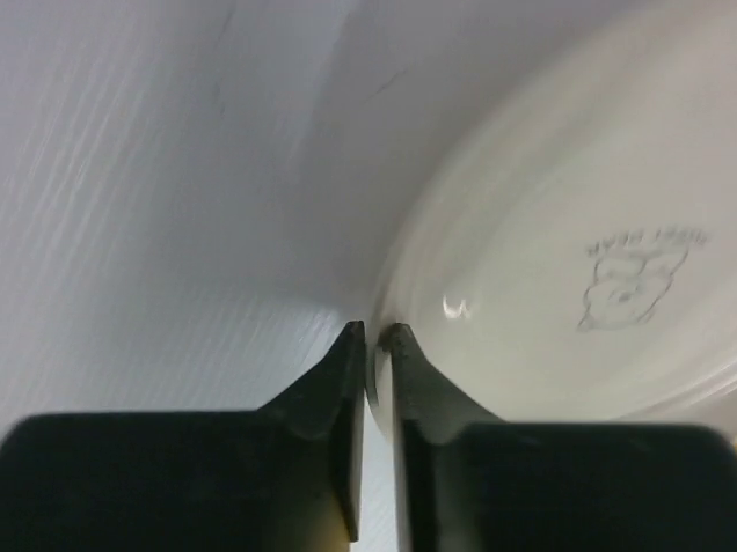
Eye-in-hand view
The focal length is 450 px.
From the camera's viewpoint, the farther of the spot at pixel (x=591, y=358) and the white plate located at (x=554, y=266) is the spot at pixel (x=591, y=358).
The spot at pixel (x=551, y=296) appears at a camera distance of 0.155m.
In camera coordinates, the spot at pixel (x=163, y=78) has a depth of 0.118m.
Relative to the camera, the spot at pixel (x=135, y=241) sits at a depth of 0.133m.
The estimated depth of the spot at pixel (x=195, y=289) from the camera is 0.143m.
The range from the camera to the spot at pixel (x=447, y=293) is 0.150m.
